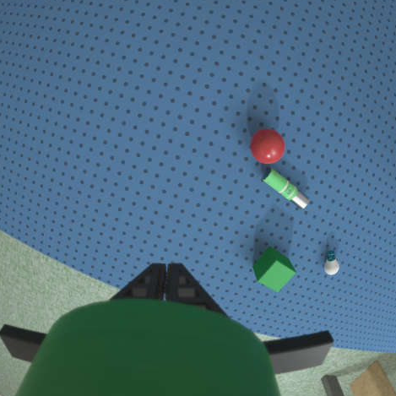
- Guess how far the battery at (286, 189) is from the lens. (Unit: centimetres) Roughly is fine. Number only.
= 29
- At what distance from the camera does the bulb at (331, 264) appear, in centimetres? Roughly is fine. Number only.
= 32
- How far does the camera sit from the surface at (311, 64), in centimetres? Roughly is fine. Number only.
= 26
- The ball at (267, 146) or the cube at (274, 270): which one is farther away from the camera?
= cube
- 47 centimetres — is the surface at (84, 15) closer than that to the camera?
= yes
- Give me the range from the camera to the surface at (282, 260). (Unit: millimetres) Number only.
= 313
